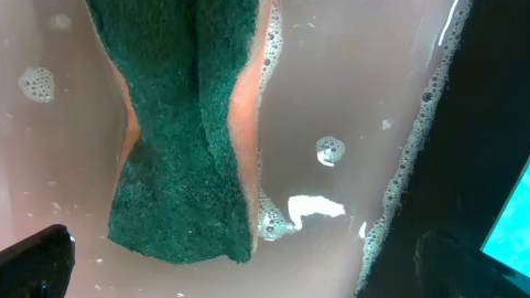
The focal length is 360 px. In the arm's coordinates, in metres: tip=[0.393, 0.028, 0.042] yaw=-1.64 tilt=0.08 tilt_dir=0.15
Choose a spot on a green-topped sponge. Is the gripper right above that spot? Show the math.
Green-topped sponge: at (183, 106)
Spot straight below the gripper: (243, 212)
Offset right in the picture ~ -0.016 m
Offset up in the picture ~ 0.034 m
Picture right, in the arm's axes = (cos(yaw), sin(yaw)) = (cos(-1.64), sin(-1.64)) = (-0.069, -0.998)
Picture up, in the arm's axes = (-sin(yaw), cos(yaw)) = (0.998, -0.069)
Move = offset right * picture right + offset up * picture up = -0.016 * (-0.069, -0.998) + 0.034 * (0.998, -0.069) = (0.035, 0.014) m
Goal = tip + move = (0.393, 0.028) + (0.035, 0.014) = (0.428, 0.042) m
Length of the move = sqrt(0.035**2 + 0.014**2) = 0.038 m
Lined up (within 0.02 m)? 0.038 >= 0.02, so no
